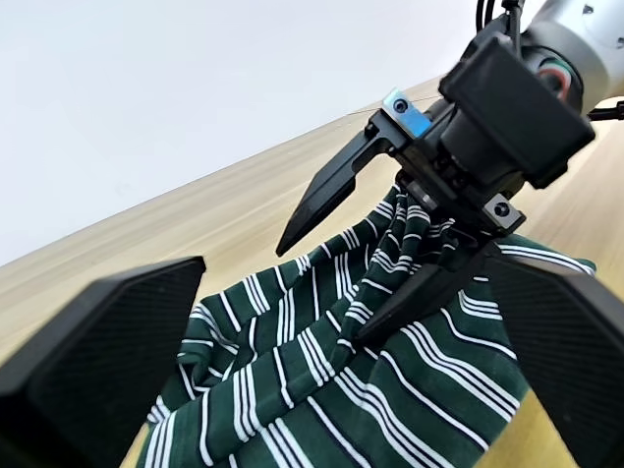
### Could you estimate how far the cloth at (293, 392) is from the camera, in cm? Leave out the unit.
17.5

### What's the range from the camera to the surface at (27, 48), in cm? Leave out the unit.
43.9

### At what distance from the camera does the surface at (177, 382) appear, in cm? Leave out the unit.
19.3

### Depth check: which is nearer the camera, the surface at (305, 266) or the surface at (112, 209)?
surface at (305, 266)

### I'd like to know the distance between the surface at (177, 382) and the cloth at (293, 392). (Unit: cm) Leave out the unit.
8.0

